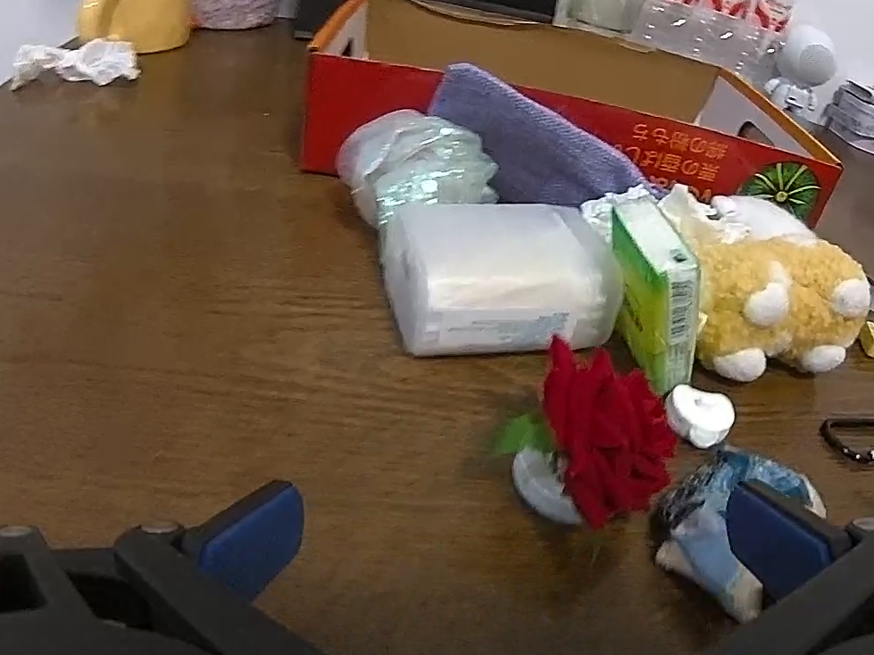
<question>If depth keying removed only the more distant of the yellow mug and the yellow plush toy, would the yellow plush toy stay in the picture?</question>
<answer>Yes</answer>
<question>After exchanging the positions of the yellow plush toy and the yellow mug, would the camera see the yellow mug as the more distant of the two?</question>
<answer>No</answer>
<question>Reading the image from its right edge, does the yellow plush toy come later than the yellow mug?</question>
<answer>No</answer>
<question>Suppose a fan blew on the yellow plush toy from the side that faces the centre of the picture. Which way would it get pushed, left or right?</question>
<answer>Right</answer>
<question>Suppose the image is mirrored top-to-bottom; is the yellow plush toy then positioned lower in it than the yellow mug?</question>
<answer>No</answer>
